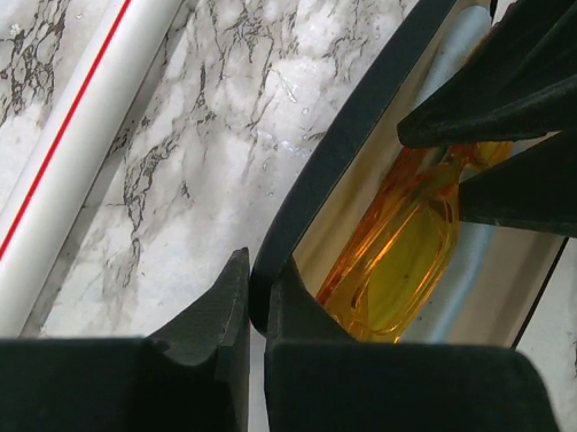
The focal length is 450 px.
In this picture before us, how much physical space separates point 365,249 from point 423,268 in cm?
2.3

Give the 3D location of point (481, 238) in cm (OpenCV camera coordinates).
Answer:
(7.4, 0.9, 17.3)

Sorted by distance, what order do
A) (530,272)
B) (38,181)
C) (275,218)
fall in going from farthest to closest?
1. (530,272)
2. (38,181)
3. (275,218)

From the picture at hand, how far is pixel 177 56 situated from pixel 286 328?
15.9 cm

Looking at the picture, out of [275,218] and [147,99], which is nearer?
[275,218]

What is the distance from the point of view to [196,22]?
205 millimetres

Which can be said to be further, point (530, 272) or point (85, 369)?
point (530, 272)

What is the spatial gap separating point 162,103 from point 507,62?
14.0cm

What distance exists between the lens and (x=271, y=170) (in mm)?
199

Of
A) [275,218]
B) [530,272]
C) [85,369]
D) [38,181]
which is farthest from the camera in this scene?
[530,272]

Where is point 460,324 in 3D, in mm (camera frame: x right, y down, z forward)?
(66, 42, 172)

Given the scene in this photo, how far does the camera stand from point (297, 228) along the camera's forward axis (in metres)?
0.114

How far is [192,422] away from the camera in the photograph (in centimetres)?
5.4

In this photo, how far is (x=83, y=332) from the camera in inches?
7.44

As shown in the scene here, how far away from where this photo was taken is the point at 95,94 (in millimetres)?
172

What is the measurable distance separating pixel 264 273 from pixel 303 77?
4.60 inches

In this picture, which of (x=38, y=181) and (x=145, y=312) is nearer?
(x=38, y=181)

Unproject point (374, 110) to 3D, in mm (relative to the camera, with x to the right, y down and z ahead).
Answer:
(23, -28, 119)

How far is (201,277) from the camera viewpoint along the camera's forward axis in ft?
0.633

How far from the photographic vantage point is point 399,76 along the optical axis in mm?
122

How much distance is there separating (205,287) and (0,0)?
164mm

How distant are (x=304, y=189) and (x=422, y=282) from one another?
69mm

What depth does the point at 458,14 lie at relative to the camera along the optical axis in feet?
0.476
